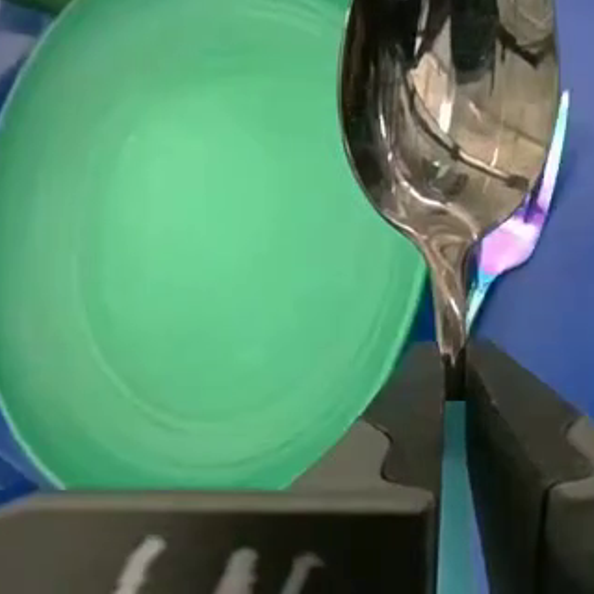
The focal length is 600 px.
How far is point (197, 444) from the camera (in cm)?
24.8
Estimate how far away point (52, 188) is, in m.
0.302
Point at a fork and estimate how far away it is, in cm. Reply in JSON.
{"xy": [511, 242], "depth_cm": 21.8}
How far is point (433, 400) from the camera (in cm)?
7.9
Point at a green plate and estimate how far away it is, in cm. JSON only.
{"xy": [197, 277], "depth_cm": 27.4}
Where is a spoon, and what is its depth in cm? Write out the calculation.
Location: (448, 62)
Opposite edges: (351, 162), (542, 162)
Size in pixels = 542 - 351 = 191 px
Real size ≈ 3.3 cm
Distance = focal length × real size / size in pixels = 600 × 3.3 / 191 = 10.4 cm
